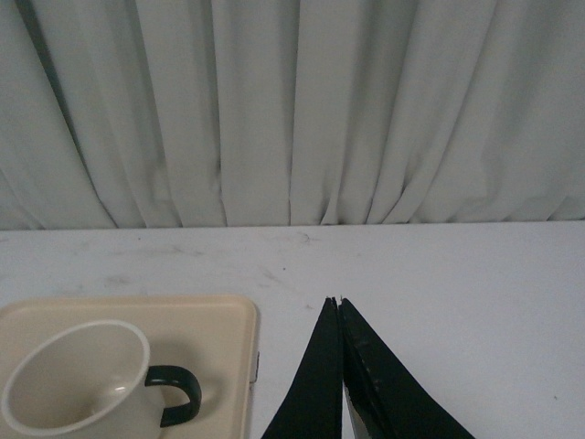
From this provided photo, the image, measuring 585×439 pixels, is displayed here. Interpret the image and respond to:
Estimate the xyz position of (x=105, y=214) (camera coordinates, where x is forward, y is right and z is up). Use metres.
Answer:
(0.556, -0.288, 0.015)

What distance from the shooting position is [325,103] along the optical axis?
1.426 ft

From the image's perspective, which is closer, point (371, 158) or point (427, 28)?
point (427, 28)

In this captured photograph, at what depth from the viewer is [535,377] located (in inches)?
13.99

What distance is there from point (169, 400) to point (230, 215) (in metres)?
0.285

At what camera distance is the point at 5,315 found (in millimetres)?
424

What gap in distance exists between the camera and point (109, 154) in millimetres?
488

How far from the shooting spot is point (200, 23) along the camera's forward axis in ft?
1.266

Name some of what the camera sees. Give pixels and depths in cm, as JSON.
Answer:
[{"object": "mug", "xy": [78, 384], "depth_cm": 29.7}, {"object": "plate", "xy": [215, 320], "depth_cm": 41.6}]

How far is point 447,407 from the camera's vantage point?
330mm

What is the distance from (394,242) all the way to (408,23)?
11.39 inches

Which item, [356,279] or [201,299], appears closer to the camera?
[201,299]

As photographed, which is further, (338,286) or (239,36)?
(338,286)

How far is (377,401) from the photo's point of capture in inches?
2.52

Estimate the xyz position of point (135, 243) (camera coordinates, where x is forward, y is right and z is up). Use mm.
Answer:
(544, -236, -30)

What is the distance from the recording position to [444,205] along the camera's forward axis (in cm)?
55.9

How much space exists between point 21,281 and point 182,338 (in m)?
0.260

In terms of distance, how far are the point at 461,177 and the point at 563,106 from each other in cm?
14.4
